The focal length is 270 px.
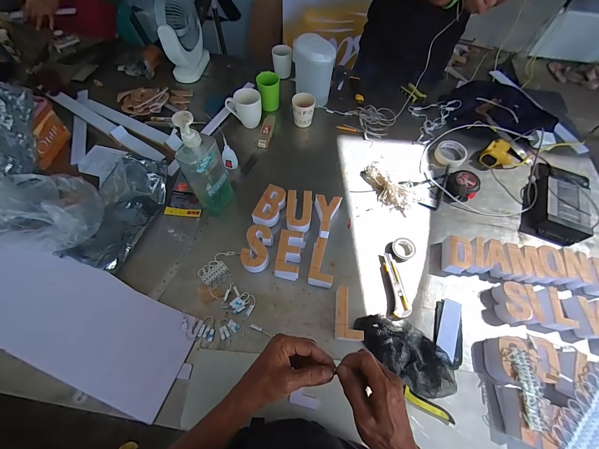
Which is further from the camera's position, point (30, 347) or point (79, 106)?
point (79, 106)

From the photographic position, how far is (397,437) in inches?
12.11

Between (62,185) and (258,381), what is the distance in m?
0.744

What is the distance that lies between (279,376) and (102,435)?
1.289 metres

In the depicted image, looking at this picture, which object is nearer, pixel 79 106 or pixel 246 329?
pixel 246 329

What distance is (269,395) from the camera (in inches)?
13.41

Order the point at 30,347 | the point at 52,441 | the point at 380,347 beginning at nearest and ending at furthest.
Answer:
the point at 380,347, the point at 30,347, the point at 52,441

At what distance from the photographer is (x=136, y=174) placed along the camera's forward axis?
74.3cm

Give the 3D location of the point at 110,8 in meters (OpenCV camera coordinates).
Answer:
(-0.945, -1.077, 1.340)

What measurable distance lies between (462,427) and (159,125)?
116.1 centimetres

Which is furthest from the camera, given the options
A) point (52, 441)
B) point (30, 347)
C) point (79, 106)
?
point (52, 441)

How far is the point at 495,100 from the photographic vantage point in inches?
36.23

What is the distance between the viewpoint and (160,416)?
52.6cm

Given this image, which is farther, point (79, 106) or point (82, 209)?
point (79, 106)

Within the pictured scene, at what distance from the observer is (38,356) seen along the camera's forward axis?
0.645 m

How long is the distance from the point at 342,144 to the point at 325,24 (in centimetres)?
100.0

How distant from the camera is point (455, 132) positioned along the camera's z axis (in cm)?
87.7

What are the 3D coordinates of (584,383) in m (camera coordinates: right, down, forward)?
(0.557, 0.310, 0.524)

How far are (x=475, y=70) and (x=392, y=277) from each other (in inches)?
91.69

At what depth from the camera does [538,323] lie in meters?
0.617

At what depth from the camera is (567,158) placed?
870 mm

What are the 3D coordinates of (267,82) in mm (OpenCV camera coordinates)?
(-104, -461, 874)

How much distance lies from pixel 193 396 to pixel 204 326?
0.133m
